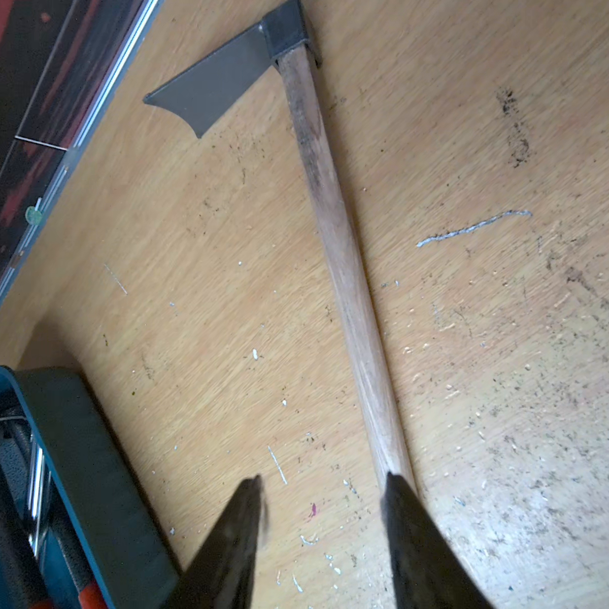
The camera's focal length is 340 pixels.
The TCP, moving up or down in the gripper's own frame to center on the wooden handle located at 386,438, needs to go 8.4 cm down.
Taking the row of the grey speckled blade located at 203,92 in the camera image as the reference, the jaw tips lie below it.
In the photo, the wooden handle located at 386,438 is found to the right of the gripper.
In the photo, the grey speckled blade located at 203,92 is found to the left of the gripper.
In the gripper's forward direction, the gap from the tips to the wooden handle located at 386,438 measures 9.8 cm.
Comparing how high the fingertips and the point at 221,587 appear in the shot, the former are higher.
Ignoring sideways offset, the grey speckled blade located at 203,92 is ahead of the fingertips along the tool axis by 24.5 cm.
